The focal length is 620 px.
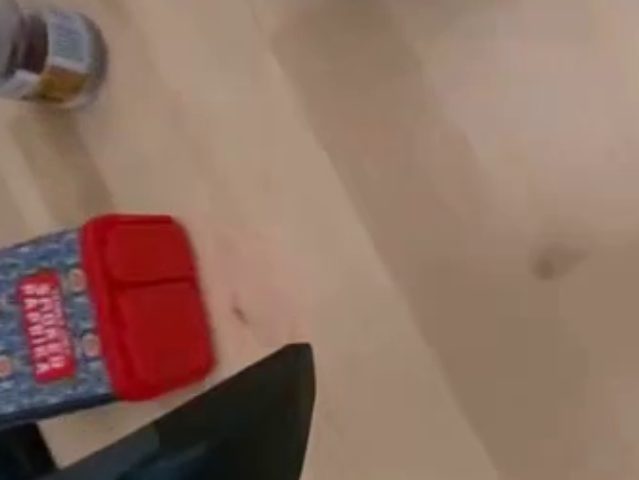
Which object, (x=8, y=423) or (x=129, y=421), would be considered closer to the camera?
(x=8, y=423)

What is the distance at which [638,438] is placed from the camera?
0.194m

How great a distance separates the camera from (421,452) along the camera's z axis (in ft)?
0.754

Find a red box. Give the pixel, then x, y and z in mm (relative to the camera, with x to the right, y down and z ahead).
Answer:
[73, 317], at (-84, 27, 236)

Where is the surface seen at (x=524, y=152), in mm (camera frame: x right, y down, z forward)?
(70, -30, 208)

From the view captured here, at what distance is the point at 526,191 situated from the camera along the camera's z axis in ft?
0.682

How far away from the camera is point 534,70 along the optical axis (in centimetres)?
20.5

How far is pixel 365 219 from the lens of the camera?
235mm

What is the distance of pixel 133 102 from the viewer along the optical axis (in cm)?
28.1

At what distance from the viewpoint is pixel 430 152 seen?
0.223m

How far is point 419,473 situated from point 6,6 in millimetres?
223

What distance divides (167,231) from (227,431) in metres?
0.192

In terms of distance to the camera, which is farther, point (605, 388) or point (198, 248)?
point (198, 248)

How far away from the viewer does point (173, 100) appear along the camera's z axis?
0.893ft

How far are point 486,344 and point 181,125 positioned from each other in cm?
15.1

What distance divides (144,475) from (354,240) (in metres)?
0.178

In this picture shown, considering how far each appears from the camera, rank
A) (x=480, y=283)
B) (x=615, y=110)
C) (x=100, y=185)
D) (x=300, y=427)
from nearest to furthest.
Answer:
1. (x=300, y=427)
2. (x=615, y=110)
3. (x=480, y=283)
4. (x=100, y=185)

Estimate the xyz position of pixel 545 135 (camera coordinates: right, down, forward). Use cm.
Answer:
(7.7, -3.6, 20.4)
